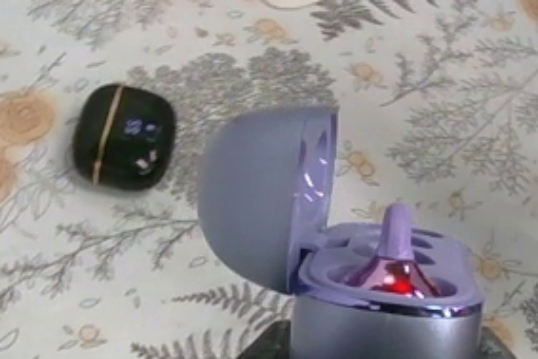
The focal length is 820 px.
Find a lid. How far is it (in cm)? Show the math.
Position in the image: (267, 170)
Edge pixels: (260, 286), (270, 111)
Apparent size = √((270 − 260)² + (286 − 111)²) = 175 px
Actual size ≈ 2.4 cm
Depth = focal length × actual size / apparent size = 820 × 2.4 / 175 = 11.2 cm
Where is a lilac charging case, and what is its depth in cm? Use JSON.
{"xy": [384, 346], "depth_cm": 10.8}
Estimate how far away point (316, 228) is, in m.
0.114
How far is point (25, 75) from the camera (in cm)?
40.0
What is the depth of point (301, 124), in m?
0.110
